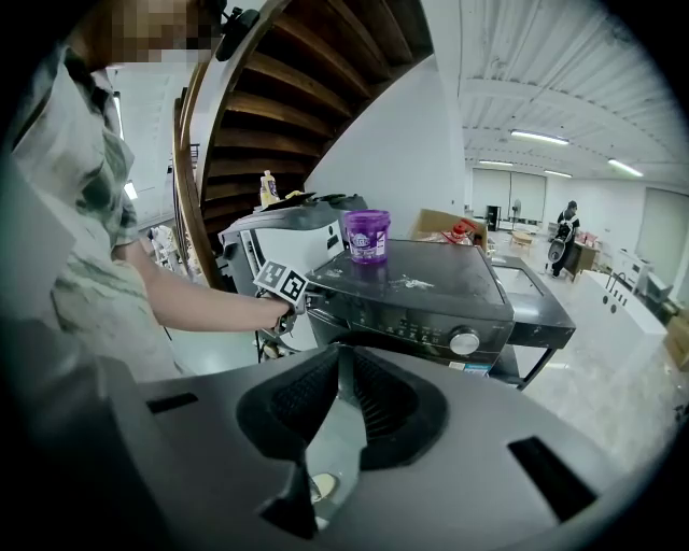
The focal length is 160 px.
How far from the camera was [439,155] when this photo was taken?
1276mm

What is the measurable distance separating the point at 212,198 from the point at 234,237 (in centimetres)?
92.7

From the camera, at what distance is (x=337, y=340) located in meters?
0.550

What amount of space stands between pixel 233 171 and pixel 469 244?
1.905 metres

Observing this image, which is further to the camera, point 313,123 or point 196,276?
point 196,276

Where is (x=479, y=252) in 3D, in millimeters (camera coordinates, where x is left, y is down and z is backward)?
(-592, -80, -601)

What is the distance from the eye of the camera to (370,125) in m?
1.400

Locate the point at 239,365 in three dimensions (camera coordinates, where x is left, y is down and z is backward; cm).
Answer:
(94.8, 84.7, -117.7)

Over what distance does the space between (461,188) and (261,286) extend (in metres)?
2.461

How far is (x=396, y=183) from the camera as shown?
61.94 inches

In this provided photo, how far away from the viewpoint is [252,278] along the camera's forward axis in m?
0.867

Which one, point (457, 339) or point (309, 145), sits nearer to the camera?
point (457, 339)

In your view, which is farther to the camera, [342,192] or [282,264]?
[342,192]

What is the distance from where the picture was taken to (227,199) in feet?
4.954

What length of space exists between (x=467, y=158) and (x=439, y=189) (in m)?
4.695

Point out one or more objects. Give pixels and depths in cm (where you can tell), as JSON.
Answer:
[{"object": "wooden staircase", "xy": [313, 98]}, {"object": "marker cube", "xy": [280, 283], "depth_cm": 30.5}, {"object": "machine", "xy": [419, 290], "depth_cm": 40.7}]

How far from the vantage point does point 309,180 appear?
2006mm

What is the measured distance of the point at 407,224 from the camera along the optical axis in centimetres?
170.4
